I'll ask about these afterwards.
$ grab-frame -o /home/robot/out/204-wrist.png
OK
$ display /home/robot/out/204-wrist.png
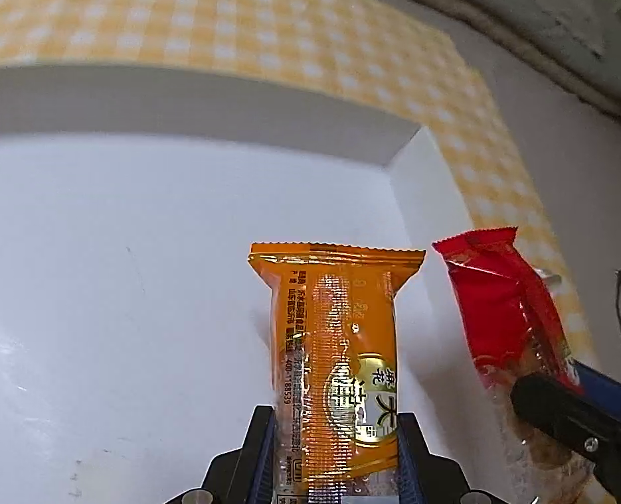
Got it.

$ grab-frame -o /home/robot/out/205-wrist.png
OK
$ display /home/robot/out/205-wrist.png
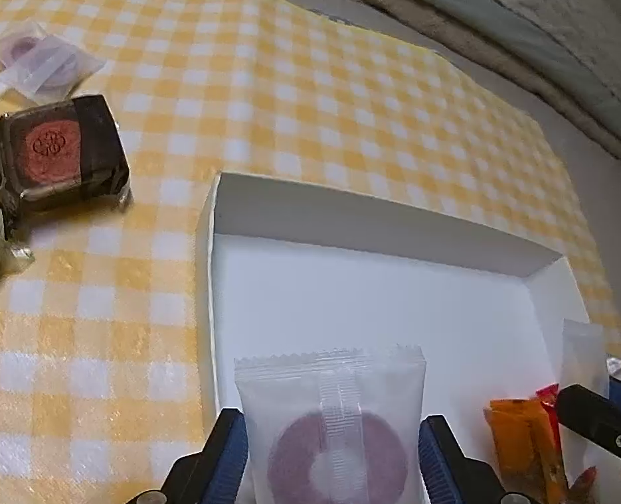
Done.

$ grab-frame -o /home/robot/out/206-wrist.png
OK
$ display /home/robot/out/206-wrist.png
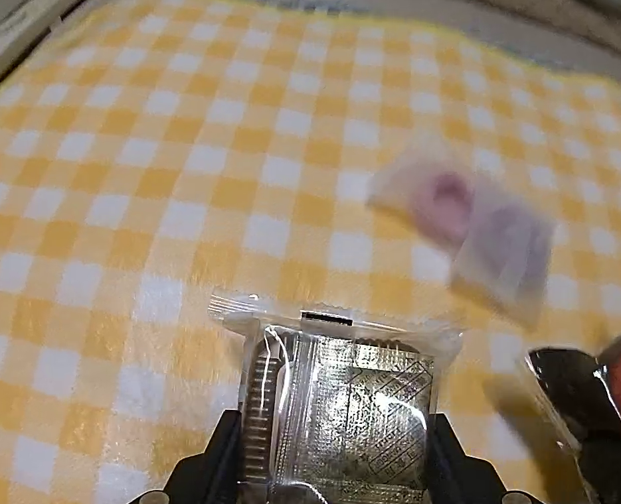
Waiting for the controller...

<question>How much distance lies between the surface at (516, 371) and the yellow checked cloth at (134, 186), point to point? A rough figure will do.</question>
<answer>Around 169 mm, point to point.</answer>
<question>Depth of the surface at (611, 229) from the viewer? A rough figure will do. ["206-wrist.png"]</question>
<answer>The surface at (611, 229) sits about 170 mm away.</answer>
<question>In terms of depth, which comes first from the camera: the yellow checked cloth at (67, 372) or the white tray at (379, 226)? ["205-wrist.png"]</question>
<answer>The yellow checked cloth sits closer.</answer>
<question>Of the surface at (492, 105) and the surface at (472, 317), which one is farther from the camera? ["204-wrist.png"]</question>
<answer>My answer is the surface at (492, 105).</answer>
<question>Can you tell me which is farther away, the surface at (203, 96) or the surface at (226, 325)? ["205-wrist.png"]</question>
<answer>The farther one is the surface at (203, 96).</answer>
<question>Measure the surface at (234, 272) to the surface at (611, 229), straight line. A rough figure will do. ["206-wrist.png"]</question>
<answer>I'd say 175 mm.</answer>
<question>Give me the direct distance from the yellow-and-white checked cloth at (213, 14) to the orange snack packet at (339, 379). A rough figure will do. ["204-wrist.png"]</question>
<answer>Roughly 248 mm in a straight line.</answer>
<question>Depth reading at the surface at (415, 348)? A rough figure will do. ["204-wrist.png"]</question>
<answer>Roughly 181 mm.</answer>
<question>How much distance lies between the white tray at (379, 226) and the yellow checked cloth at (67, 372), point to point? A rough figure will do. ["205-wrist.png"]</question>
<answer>It's about 176 mm.</answer>
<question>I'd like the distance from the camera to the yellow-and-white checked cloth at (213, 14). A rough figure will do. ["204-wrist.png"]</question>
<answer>That's 245 mm.</answer>
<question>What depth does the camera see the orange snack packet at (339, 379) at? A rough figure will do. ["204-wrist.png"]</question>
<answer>Around 99 mm.</answer>
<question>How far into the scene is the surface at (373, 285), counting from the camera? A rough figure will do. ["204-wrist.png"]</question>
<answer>That's 114 mm.</answer>
